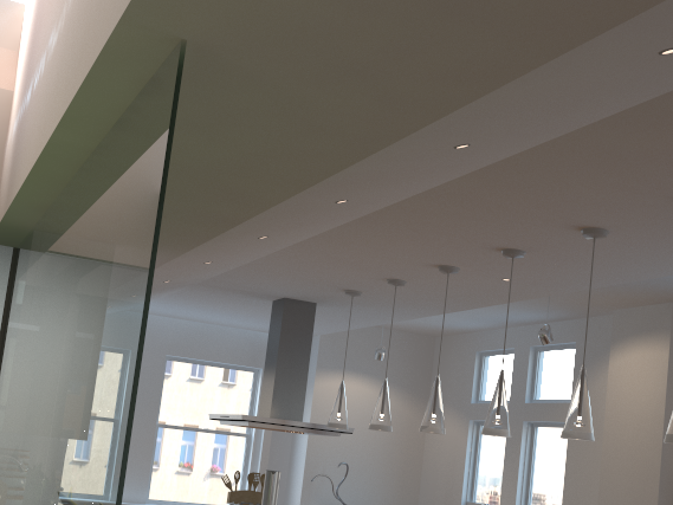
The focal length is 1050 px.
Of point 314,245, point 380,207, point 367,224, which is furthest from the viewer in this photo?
point 314,245

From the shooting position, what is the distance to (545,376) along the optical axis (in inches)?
360

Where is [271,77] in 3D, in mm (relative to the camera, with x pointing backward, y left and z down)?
(-2705, 163, -441)

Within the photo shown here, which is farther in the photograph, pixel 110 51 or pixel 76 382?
pixel 76 382

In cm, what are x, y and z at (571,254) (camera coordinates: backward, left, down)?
(-549, -124, 1)

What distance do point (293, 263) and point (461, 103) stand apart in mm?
4075

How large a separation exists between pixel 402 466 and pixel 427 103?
27.6 ft

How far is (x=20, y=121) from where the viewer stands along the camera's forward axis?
494 centimetres

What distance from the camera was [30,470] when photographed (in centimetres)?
376

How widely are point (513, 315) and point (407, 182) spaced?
5001 millimetres

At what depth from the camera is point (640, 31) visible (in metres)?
2.24

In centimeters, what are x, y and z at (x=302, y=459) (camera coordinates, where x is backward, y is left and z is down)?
(-1042, 34, 207)

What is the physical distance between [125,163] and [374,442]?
26.4 feet

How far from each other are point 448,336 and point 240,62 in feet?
27.6

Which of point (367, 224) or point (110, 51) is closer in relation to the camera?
point (110, 51)

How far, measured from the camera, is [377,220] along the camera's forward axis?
5.26 meters

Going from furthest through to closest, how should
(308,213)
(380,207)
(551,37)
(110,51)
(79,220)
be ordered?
(380,207)
(308,213)
(79,220)
(110,51)
(551,37)

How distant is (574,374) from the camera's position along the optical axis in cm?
863

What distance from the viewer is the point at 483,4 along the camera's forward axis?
2134mm

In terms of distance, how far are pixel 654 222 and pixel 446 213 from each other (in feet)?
3.13

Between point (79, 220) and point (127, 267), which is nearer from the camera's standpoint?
point (127, 267)

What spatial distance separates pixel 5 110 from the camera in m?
5.80

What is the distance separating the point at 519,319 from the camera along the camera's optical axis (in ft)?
30.1
